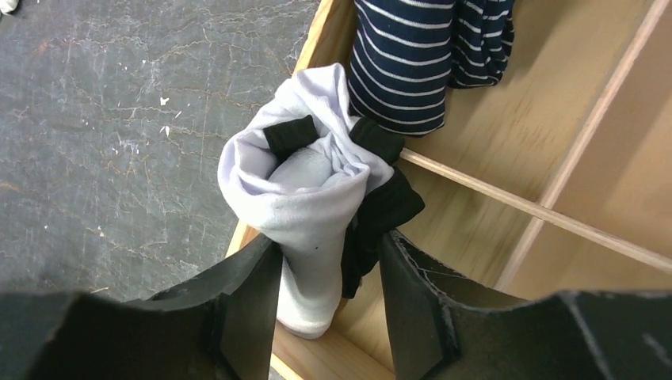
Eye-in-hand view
Prompt: Tell me the gap between the fingertips and the navy striped underwear. [centimetres]
Response: 8.5 cm

Prompt: how far left or right do the fingers have to go to be in line with the white cloth at pixel (299,211)
[centimetres]
Response: Left 0.9 cm

Prompt: Tell me how far into the scene the white cloth at pixel (299,211) sits, measured from the camera. [centimetres]
Response: 10.8 cm

